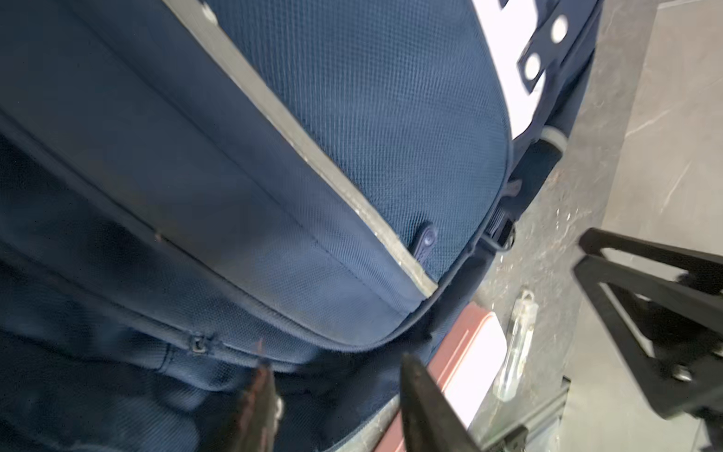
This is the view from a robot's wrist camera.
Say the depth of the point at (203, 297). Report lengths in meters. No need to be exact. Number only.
0.12
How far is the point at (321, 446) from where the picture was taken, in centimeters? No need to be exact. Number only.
14
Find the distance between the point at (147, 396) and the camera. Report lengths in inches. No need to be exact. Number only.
4
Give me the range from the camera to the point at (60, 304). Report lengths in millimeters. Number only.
93
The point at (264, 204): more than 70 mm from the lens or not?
yes
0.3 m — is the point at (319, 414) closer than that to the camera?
yes
